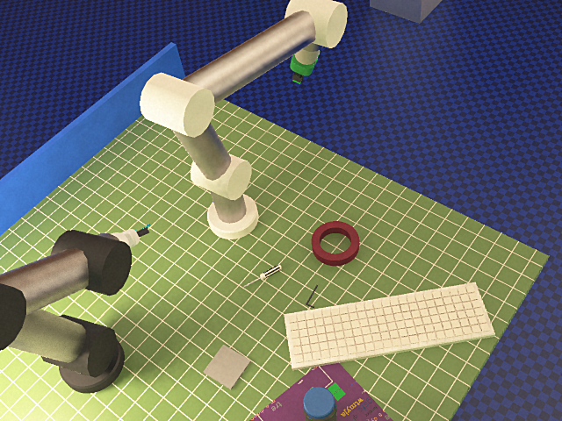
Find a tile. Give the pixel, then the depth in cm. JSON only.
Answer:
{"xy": [226, 367], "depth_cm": 133.0}

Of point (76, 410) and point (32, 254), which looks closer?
point (76, 410)

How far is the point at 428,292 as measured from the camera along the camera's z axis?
1.380 meters

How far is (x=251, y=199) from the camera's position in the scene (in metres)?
1.566

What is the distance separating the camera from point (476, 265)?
1425 millimetres

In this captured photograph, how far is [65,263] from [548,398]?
63.34 inches

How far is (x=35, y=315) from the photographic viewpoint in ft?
3.561

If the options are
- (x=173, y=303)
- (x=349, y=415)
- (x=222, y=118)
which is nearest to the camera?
(x=349, y=415)

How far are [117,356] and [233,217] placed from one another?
16.41 inches

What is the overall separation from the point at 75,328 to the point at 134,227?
41.8 centimetres

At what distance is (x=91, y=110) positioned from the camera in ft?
5.551

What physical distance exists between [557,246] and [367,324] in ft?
4.258

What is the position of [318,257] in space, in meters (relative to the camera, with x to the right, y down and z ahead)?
(0.088, 0.111, 1.467)

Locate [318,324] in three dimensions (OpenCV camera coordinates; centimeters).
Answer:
(8.2, 25.0, 135.6)

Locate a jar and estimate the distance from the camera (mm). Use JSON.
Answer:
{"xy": [320, 405], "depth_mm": 1164}

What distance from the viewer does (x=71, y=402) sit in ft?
4.345

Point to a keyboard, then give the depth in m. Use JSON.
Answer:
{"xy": [386, 325], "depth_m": 1.342}

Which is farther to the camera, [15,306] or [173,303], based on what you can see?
[173,303]

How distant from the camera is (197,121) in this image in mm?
1174

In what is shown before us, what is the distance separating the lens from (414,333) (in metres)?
1.321
